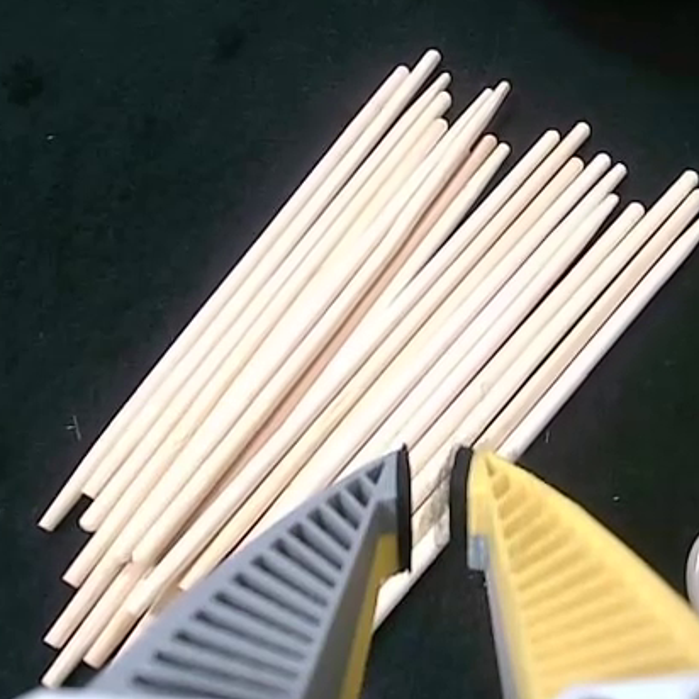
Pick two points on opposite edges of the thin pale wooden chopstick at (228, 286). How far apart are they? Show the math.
Real size ≈ 19.5 cm
Edge pixels: (43, 526), (400, 67)
Size in pixels = √((400 − 43)² + (526 − 67)²) = 581 px
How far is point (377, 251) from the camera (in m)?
0.241
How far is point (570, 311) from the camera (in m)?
0.231
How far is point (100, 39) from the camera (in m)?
0.310
